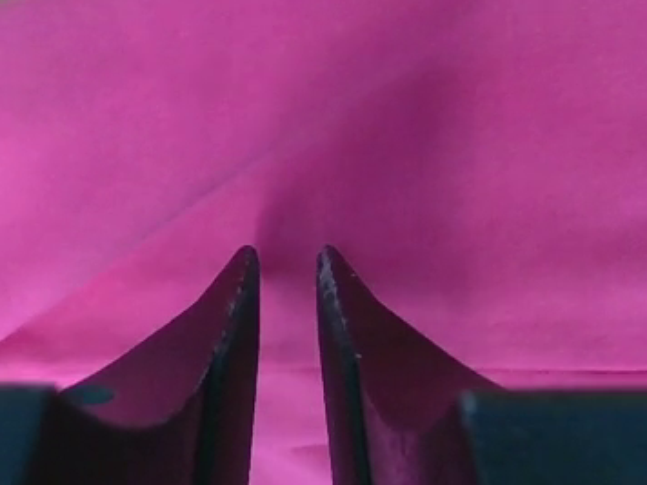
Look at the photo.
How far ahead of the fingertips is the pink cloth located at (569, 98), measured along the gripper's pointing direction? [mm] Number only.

13

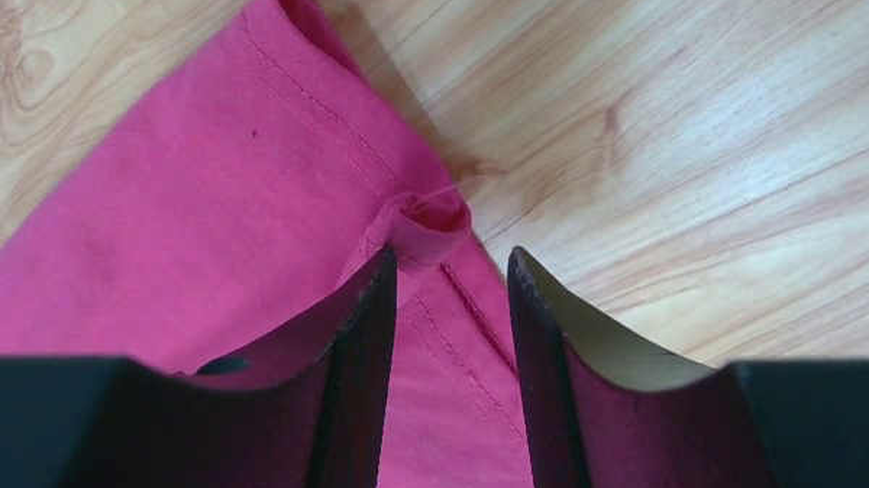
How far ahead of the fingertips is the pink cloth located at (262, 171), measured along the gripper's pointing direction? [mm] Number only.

31

